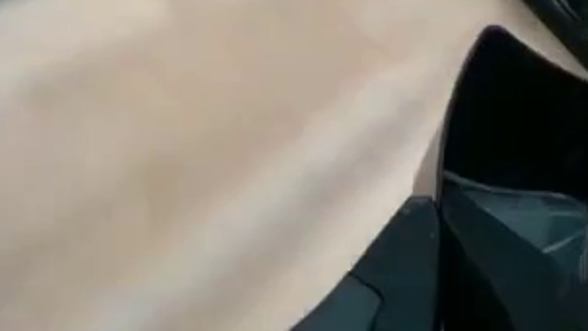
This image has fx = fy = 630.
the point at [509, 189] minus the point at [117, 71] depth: -17.1cm
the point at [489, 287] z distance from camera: 7.2cm
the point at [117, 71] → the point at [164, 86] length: 2.3cm
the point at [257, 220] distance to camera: 31.3cm
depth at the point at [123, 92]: 31.3cm
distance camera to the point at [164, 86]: 32.5cm
